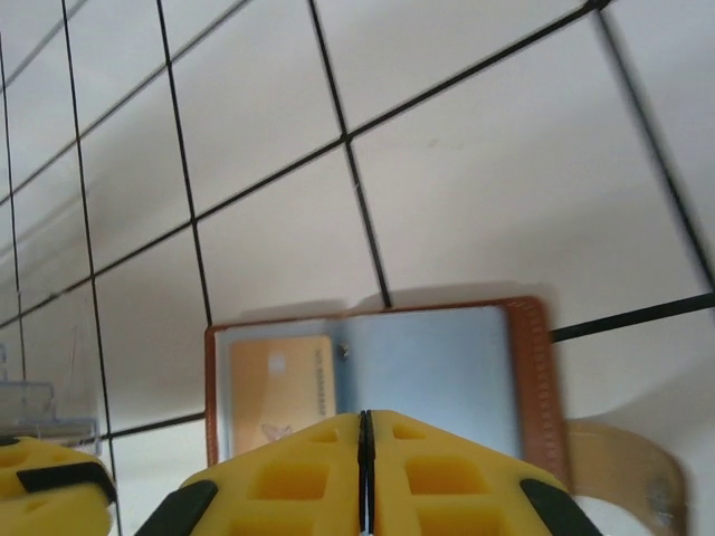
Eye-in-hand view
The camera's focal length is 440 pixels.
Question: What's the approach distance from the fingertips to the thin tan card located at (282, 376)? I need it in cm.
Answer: 8 cm.

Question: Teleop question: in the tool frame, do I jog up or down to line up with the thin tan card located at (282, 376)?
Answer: Down.

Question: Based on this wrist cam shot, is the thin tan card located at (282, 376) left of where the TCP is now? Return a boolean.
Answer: True

